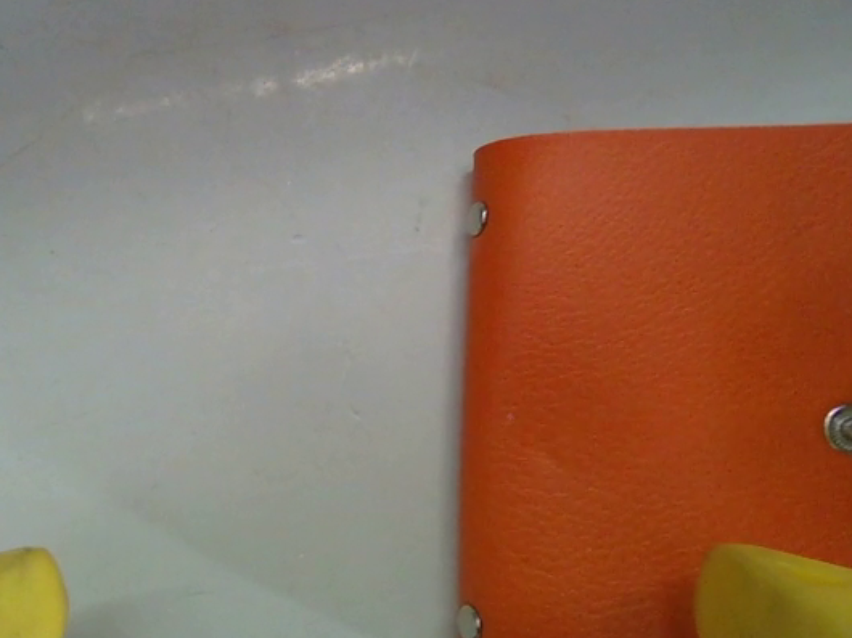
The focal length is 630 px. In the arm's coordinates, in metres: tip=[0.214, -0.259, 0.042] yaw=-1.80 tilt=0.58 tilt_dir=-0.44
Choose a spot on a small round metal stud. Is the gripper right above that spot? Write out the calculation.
Small round metal stud: at (851, 426)
Spot straight below the gripper: (357, 542)
Offset right in the picture ≈ 0.079 m
Offset up in the picture ≈ 0.023 m
Picture right, in the arm's axes = (cos(yaw), sin(yaw)) = (cos(-1.80), sin(-1.80)) = (-0.227, -0.974)
Picture up, in the arm's axes = (-sin(yaw), cos(yaw)) = (0.974, -0.227)
Move = offset right * picture right + offset up * picture up = 0.079 * (-0.227, -0.974) + 0.023 * (0.974, -0.227) = (0.004, -0.082) m
Target = tip + move = (0.214, -0.259) + (0.004, -0.082) = (0.218, -0.341) m
Distance to move = sqrt(0.004^2 + (-0.082)^2) = 0.082 m
Lined up (within 0.02 m)? 0.082 >= 0.02, so no
